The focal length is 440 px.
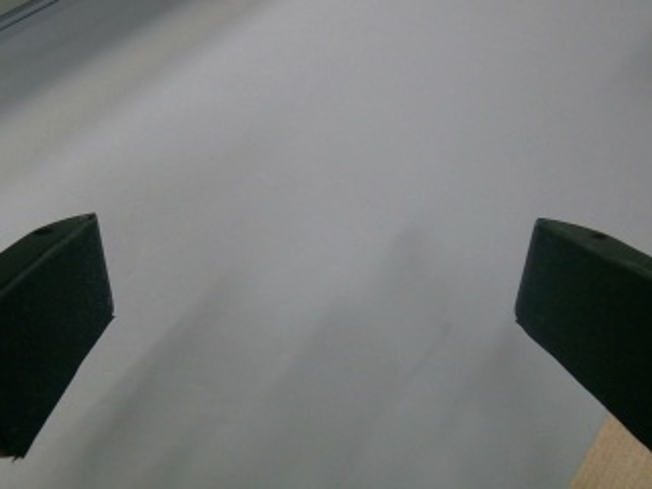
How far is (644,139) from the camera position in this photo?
180 mm

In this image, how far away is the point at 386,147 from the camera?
164 millimetres

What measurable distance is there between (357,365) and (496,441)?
0.040 meters

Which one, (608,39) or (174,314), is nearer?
(174,314)

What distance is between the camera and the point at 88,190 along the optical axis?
0.463 ft

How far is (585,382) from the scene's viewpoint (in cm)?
8.3

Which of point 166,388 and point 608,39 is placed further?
point 608,39

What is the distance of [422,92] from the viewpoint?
17.9cm

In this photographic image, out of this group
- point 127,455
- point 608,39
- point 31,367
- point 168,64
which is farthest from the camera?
point 608,39

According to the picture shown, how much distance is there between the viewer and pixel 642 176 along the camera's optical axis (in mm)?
171

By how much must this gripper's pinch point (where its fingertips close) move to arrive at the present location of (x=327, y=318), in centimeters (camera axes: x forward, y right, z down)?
(1.9, 0.1, 2.0)

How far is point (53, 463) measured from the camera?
4.10 inches

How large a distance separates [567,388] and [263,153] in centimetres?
11.8

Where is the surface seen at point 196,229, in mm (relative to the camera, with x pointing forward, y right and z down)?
(139, -42, -5)

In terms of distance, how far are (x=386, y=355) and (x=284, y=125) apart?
0.295ft

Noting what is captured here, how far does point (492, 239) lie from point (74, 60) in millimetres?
171

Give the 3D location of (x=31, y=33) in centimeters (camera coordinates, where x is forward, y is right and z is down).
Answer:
(17.0, -12.1, -8.7)

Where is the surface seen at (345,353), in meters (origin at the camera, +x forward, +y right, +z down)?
(0.127, 0.005, 0.031)

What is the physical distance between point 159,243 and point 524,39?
176 mm

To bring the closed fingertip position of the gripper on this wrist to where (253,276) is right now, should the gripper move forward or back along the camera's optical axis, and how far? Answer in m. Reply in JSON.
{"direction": "forward", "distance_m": 0.022}

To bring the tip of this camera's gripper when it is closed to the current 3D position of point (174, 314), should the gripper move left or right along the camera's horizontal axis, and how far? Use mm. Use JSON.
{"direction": "left", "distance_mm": 43}

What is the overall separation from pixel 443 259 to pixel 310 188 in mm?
49

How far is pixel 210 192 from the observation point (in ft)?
0.480

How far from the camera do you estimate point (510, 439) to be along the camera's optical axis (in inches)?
4.79

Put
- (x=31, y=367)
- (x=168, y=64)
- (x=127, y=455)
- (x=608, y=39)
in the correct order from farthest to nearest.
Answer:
(x=608, y=39) > (x=168, y=64) > (x=127, y=455) > (x=31, y=367)

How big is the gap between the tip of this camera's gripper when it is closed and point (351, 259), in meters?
0.030
